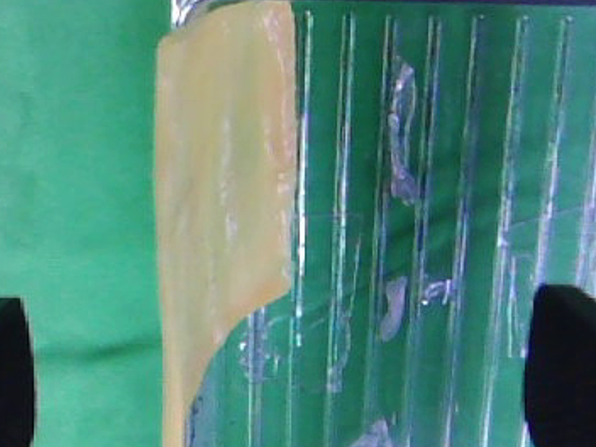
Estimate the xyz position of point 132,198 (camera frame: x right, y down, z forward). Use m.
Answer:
(-0.045, -0.007, 0.226)

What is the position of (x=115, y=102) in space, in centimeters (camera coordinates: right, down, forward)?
(-4.8, -3.2, 21.6)

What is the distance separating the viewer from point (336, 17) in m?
0.21

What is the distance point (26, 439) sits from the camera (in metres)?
0.12

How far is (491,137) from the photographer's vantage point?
221mm

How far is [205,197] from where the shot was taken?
0.18m

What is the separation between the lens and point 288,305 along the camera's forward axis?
237 millimetres

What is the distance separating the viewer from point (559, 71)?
215 millimetres

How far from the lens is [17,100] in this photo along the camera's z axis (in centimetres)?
21.6

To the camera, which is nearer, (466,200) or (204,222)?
(204,222)

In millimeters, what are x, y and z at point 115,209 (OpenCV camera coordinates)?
(-50, -4, 227)

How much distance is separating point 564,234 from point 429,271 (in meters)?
0.04

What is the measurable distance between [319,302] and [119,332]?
0.187 ft

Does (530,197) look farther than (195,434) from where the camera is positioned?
No

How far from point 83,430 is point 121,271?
52 mm

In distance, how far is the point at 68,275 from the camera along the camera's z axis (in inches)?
9.19

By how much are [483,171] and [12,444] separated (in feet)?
0.48

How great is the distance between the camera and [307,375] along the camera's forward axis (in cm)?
24.5

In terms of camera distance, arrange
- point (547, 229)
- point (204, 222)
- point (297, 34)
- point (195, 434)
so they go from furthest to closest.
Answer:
1. point (195, 434)
2. point (547, 229)
3. point (297, 34)
4. point (204, 222)

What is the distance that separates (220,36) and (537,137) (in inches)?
3.56

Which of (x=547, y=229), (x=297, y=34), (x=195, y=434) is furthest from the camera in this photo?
(x=195, y=434)

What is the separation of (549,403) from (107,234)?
0.14 m

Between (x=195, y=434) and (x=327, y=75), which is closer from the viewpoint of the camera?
(x=327, y=75)
